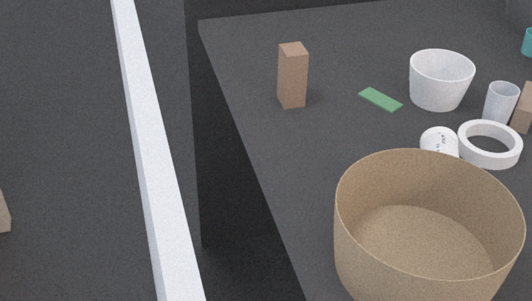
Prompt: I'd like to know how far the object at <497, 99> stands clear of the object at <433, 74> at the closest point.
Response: 3.2 centimeters

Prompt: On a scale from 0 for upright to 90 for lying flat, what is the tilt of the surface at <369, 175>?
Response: 4 degrees

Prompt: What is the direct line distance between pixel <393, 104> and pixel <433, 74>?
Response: 11.2 centimeters

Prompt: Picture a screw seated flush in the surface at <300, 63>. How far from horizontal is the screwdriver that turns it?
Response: 0 degrees

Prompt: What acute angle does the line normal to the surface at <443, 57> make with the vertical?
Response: 82 degrees

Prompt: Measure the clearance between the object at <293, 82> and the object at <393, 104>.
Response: 10.4 centimeters

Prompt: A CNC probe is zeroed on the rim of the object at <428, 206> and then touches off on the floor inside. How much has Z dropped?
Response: 9.5 centimeters

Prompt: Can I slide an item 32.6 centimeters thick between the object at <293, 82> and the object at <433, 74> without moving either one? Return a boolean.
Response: false

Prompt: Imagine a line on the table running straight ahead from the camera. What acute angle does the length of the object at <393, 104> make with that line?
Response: 44 degrees

